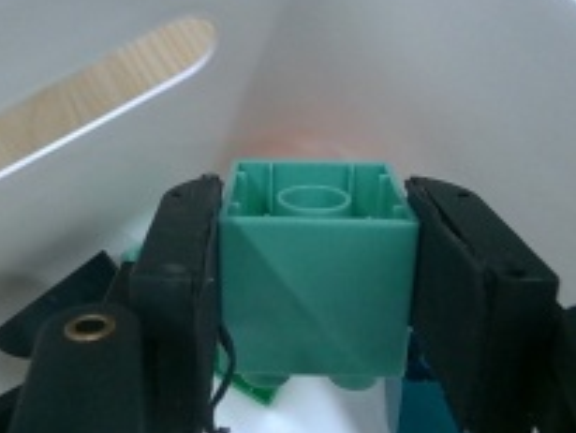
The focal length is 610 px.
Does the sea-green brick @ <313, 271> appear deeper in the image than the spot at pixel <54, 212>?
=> No
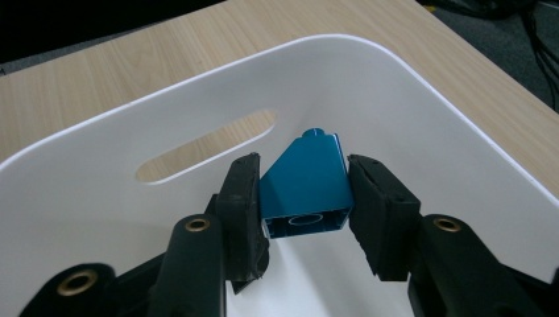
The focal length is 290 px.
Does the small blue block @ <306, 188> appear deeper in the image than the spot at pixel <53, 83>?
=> No
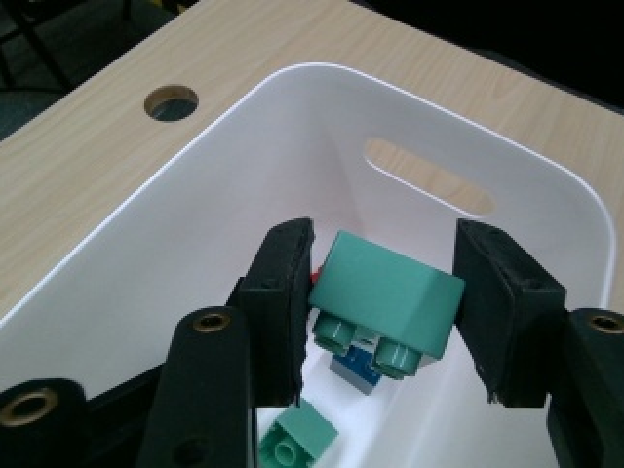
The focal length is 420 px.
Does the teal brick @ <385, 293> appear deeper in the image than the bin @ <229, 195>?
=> No
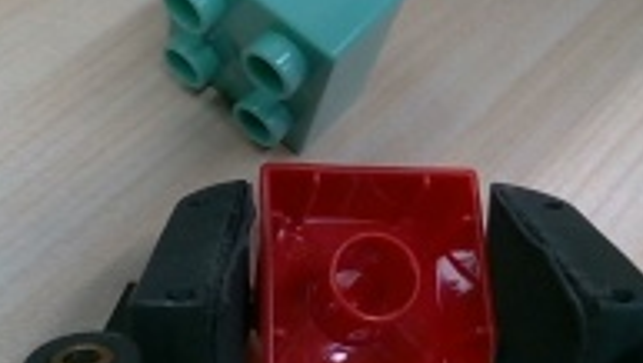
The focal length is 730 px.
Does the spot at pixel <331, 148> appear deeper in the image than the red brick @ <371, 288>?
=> Yes
